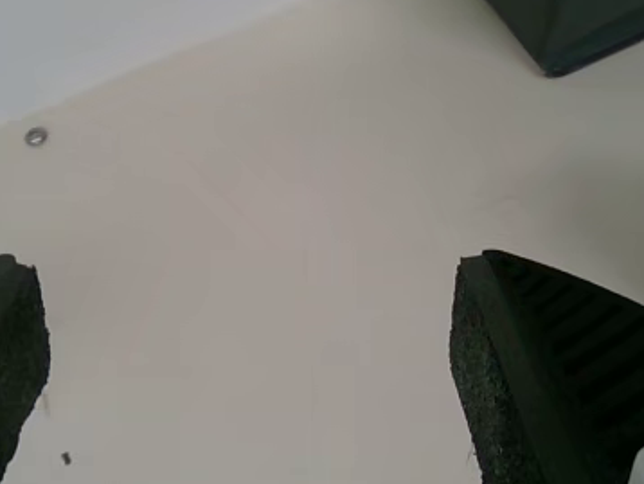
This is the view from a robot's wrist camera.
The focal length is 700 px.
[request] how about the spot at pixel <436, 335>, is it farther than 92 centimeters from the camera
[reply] no
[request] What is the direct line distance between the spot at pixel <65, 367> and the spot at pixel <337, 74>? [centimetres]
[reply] 24.5 centimeters
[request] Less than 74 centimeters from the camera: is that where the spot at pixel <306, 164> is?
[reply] yes
